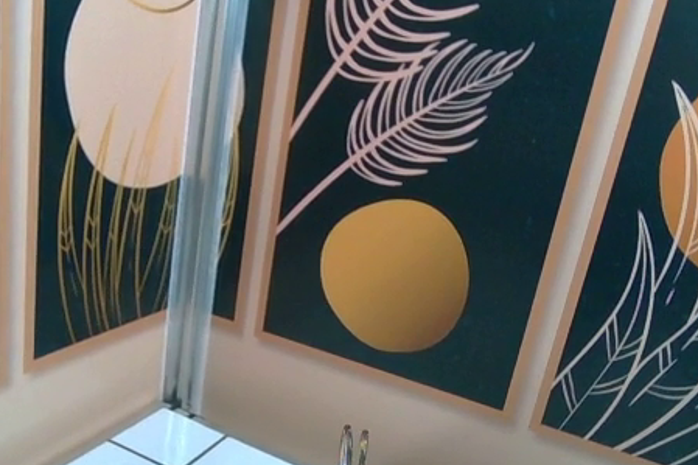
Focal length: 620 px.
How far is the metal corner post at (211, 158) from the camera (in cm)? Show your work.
Actual size ~ 5.2 cm
Edges: (185, 156), (229, 161)
Size in pixels = sqrt((229 - 185)**2 + (161 - 156)**2) = 44 px
Distance from the camera = focal length * actual size / size in pixels = 620 * 5.2 / 44 = 73.3 cm
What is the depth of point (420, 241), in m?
0.680
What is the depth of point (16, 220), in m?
0.543
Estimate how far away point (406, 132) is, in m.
0.660
